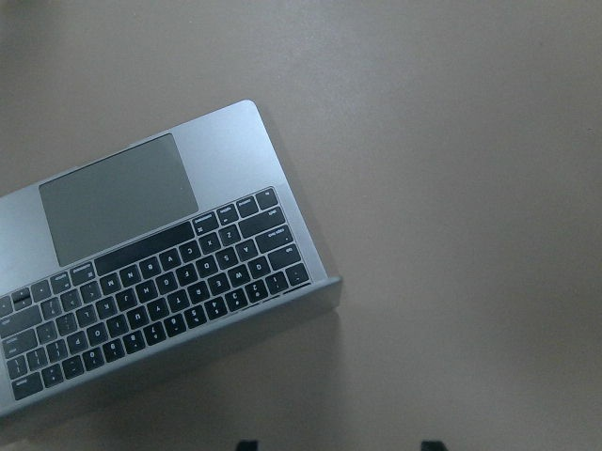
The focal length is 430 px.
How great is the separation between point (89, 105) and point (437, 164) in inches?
13.65

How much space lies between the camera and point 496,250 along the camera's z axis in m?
0.38

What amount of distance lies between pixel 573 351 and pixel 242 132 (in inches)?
13.57

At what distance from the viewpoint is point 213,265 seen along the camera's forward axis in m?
0.38

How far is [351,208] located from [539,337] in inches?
7.54

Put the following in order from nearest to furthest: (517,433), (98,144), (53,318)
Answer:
(517,433) → (53,318) → (98,144)

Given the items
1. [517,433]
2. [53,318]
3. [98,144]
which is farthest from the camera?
[98,144]

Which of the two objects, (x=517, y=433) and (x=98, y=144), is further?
(x=98, y=144)

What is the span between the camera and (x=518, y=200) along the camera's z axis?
0.39 metres

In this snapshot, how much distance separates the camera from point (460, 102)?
413 mm

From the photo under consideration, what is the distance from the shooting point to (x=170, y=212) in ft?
1.30

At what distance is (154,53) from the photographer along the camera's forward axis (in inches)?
17.57

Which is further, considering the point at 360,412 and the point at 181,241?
the point at 181,241

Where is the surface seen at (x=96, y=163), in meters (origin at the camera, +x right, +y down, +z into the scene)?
(-0.196, -0.057, 0.414)

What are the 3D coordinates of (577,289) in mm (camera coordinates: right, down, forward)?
(234, 56, 369)

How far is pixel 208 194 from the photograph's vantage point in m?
0.40

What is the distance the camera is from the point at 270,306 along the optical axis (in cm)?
23.6

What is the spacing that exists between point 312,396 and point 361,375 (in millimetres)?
45

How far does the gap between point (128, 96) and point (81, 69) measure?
0.06 meters

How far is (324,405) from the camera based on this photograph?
0.36m

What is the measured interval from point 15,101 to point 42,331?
0.784 ft

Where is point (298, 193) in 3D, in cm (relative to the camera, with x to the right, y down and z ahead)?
(-0.3, -2.9, 40.3)

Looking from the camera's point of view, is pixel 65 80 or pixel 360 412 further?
pixel 65 80
